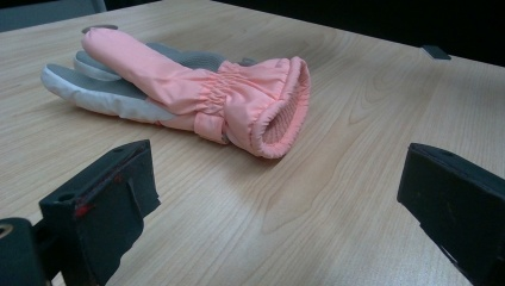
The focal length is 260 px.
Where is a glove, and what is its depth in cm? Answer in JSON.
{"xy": [241, 104], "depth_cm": 16.3}
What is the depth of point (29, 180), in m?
0.163
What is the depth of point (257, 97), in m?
0.165
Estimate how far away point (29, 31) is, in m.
0.374
